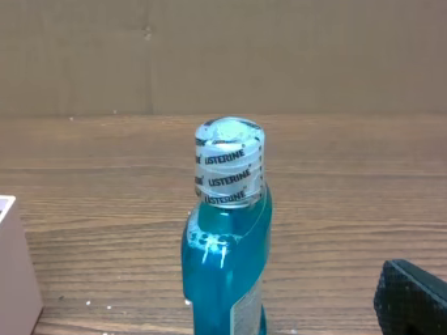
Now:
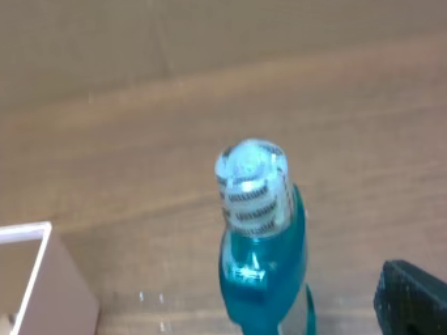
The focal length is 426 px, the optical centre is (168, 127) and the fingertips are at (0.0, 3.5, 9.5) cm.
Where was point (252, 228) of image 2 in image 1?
[221, 196]
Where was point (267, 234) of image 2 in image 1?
[235, 205]
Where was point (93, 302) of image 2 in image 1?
[38, 298]
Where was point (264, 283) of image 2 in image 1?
[226, 254]
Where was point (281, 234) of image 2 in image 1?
[249, 210]
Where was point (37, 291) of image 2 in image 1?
out of view
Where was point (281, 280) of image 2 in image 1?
[241, 261]
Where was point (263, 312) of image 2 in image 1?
[219, 291]
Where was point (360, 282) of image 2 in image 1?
[314, 315]
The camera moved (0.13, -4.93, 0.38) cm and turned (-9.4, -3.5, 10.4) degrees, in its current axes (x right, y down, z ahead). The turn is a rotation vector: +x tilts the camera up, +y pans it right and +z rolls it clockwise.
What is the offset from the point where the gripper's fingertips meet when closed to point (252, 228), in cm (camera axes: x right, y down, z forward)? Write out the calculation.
Same point in image 1: (221, 196)
Lens distortion: small
With the camera's turn undone = (221, 196) rotated by (9.4, 3.5, -10.4) degrees = (252, 113)
Parallax in y = 113 - 228 = -115 px
Pixels from centre = 113 - 127 = -14 px
Depth = (focal length · move down - pixels from centre · move ahead) / parallax = (426 · (-4.93) - (-14) · 0.38) / (-115) = (-2100.18 - (-5.32)) / (-115) = -2094.86 / (-115) = 18.2 cm
Right of the camera = (x - centre x) · depth / focal length = (252 - 168) · 18.2 / 426 = 3.6 cm
Down from the camera = (y - centre y) · depth / focal length = (228 - 127) · 18.2 / 426 = 4.3 cm
Offset = (right, down, depth) - fingertips = (3.6, 4.3, 18.2) - (0.0, 3.5, 9.5) = (3.6, 0.8, 8.7) cm
Would closing now pinch that exact spot? no
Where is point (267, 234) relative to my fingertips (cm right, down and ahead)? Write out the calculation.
Same point in image 1: (235, 205)
Lens distortion: small
With the camera's turn undone = (235, 205) rotated by (9.4, 3.5, -10.4) degrees = (267, 119)
Parallax in y = 119 - 234 = -115 px
Pixels from centre = 119 - 127 = -8 px
Depth = (focal length · move down - pixels from centre · move ahead) / parallax = (426 · (-4.93) - (-8) · 0.38) / (-115) = (-2100.18 - (-3.04)) / (-115) = -2097.14 / (-115) = 18.2 cm
Right of the camera = (x - centre x) · depth / focal length = (267 - 168) · 18.2 / 426 = 4.2 cm
Down from the camera = (y - centre y) · depth / focal length = (234 - 127) · 18.2 / 426 = 4.6 cm
Offset = (right, down, depth) - fingertips = (4.2, 4.6, 18.2) - (0.0, 3.5, 9.5) = (4.2, 1.1, 8.7) cm
Would closing now pinch that exact spot? no
